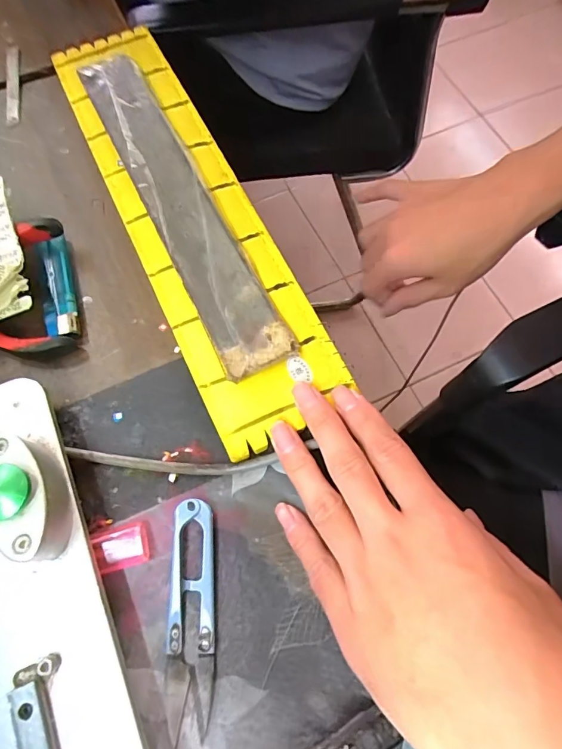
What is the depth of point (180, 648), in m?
0.209
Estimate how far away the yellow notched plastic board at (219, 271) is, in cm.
28.7
